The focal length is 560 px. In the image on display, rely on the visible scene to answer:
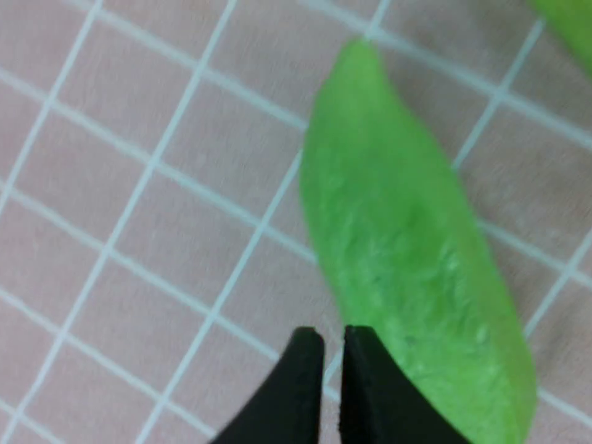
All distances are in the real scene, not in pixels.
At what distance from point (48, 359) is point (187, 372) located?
0.060 metres

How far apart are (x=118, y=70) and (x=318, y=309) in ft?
0.383

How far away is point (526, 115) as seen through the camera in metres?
0.185

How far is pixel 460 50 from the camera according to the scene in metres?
0.189

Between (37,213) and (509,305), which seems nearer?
(509,305)

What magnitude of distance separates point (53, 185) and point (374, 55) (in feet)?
0.435

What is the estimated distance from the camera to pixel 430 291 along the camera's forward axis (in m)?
0.175

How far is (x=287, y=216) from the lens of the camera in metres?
0.203

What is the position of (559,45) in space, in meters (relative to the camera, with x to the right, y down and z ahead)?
(0.087, -0.058, 0.182)

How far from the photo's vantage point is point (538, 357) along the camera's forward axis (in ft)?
0.619

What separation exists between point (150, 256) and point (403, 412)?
0.508 ft

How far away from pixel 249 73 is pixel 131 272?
8.9 cm

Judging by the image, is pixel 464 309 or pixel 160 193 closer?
pixel 464 309

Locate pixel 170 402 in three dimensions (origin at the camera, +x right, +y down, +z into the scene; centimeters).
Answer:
(-4.9, 7.1, 22.1)

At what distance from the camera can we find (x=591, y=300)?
184 mm

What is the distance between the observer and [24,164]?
22.5cm

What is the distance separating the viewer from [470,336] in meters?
0.173

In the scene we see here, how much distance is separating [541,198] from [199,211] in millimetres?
122

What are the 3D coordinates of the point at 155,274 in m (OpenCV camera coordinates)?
(-0.054, 0.020, 0.217)

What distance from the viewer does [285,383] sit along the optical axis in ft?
0.294

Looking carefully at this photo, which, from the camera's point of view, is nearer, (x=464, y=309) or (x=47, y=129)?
(x=464, y=309)
